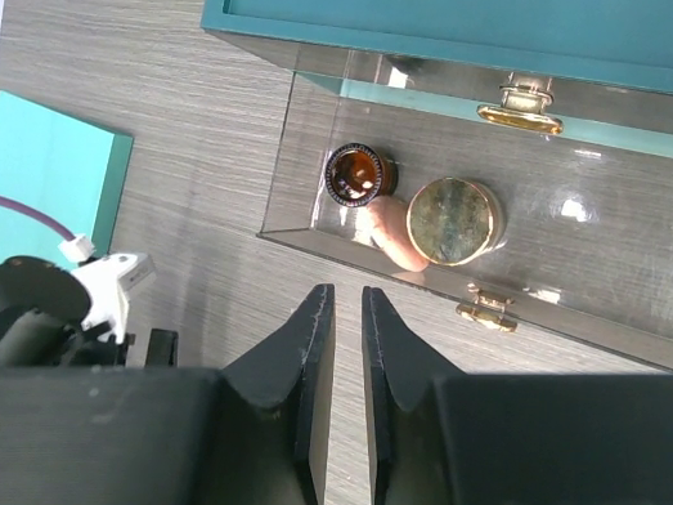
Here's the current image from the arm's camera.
Prompt: Which is nearer in depth, point column 376, row 407 or point column 649, row 365?
Response: point column 376, row 407

Prompt: Roughly how far is point column 380, row 224 from point column 571, row 181 in the actual scene, in centimeters? Roughly is fine.
Response: 13

Prompt: Range to point column 303, row 114, in centimeters? Roughly is fine.
Response: 42

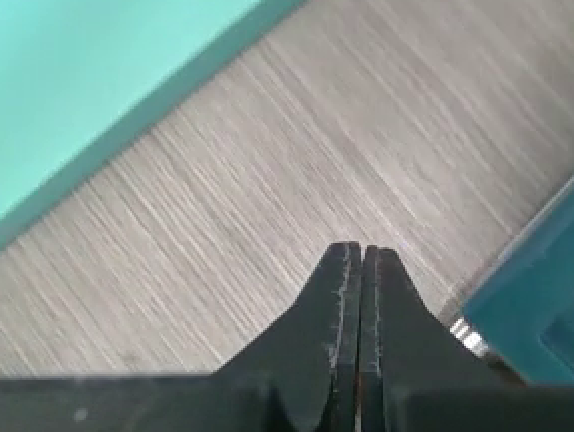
Prompt: Which is nearer in depth, point column 474, row 300 or point column 526, row 207?
Response: point column 474, row 300

Prompt: Roughly how far is point column 506, row 77 from point column 526, row 207 in the actual scene, in centimeters? Roughly is fine.
Response: 5

Prompt: Range to point column 19, row 13, in centimeters? Roughly is fine.
Response: 38

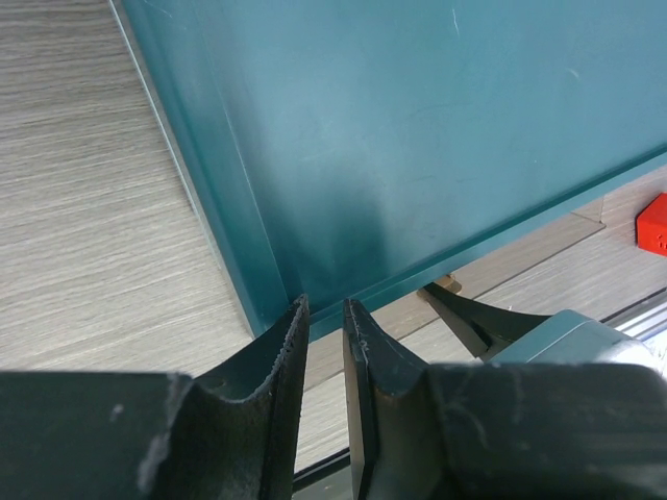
Prompt: Which is nearer in depth, point column 38, row 216 or point column 220, row 355?
Response: point column 38, row 216

Prompt: Roughly how far is point column 9, row 258 from point column 116, row 299 in the actual scene, in centimeters? Roughly is fine.
Response: 6

Prompt: Range to point column 116, row 311, in centimeters? Roughly is fine.
Response: 28

